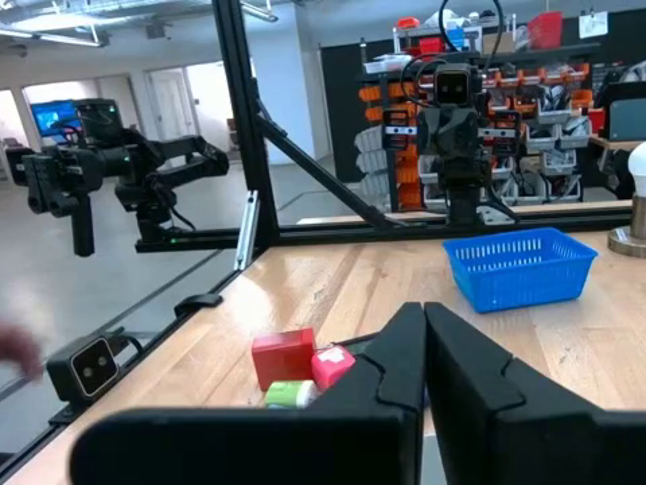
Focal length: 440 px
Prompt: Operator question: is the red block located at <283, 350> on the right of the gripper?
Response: nope

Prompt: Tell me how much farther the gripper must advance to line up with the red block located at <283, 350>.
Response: Close to 0.232m.

